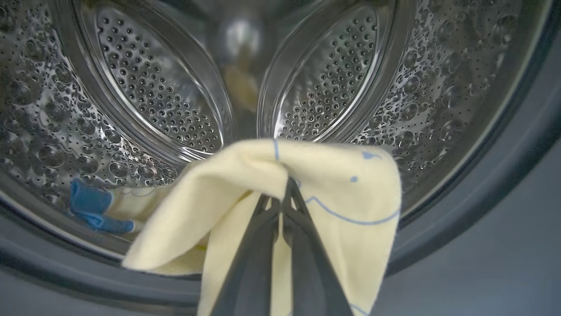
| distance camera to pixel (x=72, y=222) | 0.156 m. |
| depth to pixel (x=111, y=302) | 0.129 m. |
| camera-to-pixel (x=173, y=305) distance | 0.146 m. |
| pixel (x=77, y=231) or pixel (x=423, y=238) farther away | Pixel (x=77, y=231). |
